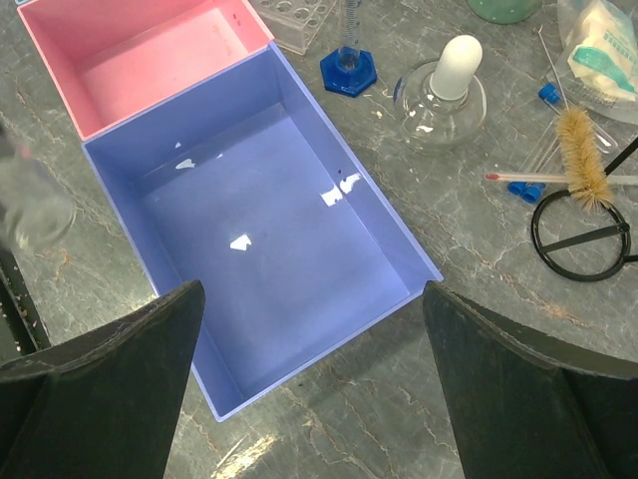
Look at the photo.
Query: depth of the tan bristle brush seen at x=581, y=155
Report lengths in cm.
Result: 31.6
Query: In terms of distance to the camera, which is greater: the white cap seen at x=445, y=88 or the surface at x=71, y=371?
Result: white cap seen at x=445, y=88
Query: Compared with the surface at x=420, y=273, is the surface at x=309, y=307 closer to the camera?
Result: no
